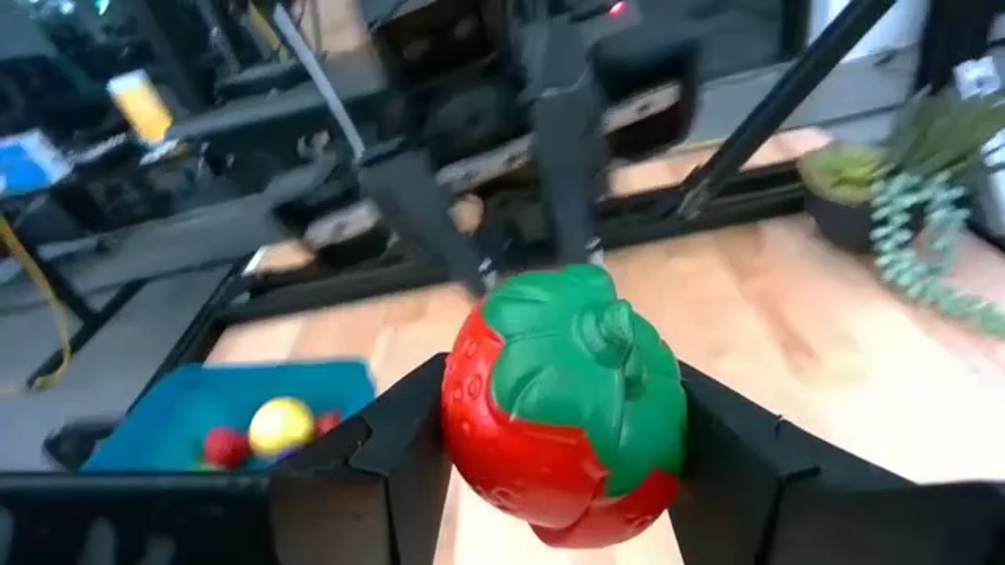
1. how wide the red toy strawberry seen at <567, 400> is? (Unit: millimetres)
39 mm
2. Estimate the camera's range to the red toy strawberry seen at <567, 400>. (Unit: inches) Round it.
3 in
